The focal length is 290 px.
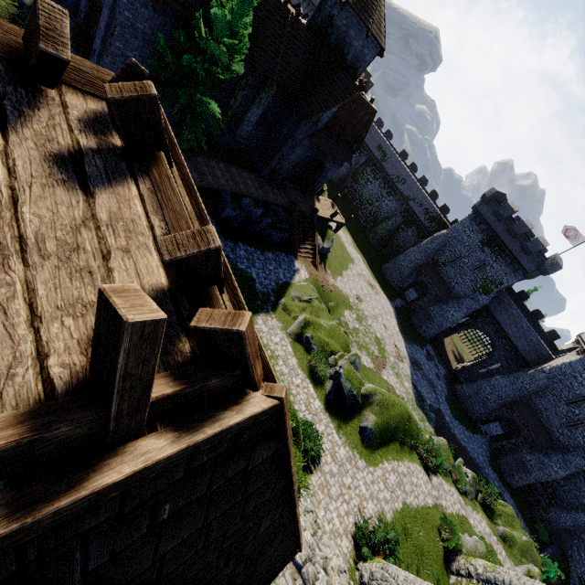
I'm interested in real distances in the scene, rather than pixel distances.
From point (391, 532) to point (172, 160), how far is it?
17.5m

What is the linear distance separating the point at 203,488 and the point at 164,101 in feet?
59.8

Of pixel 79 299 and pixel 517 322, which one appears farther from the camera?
pixel 517 322

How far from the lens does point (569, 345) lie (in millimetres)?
38094

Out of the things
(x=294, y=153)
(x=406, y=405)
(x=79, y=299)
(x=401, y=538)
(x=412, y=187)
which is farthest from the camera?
(x=412, y=187)

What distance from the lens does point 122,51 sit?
51.1 feet

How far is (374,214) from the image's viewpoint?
4891 centimetres

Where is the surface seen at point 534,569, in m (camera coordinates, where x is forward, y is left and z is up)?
(16.92, -13.99, -16.05)

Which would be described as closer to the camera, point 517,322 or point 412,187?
point 517,322

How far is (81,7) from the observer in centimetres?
1697

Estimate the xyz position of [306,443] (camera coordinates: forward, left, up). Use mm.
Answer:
(13758, -666, -7115)

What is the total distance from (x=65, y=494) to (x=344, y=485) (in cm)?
1678

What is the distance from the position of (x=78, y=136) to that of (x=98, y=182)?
403 mm

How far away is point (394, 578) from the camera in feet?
37.7

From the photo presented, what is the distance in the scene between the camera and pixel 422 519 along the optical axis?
55.3 feet

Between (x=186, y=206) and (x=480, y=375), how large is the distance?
4781 centimetres

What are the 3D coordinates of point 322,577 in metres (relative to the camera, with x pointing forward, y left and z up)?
(9.77, -0.99, -9.51)

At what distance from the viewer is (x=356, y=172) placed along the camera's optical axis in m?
50.6

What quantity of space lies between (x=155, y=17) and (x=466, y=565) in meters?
33.6

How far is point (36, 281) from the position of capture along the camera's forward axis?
52.7 inches

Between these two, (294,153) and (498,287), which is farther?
(498,287)

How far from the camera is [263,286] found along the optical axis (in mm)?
20172

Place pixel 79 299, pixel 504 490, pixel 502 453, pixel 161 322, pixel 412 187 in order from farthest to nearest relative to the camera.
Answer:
pixel 412 187 → pixel 502 453 → pixel 504 490 → pixel 79 299 → pixel 161 322
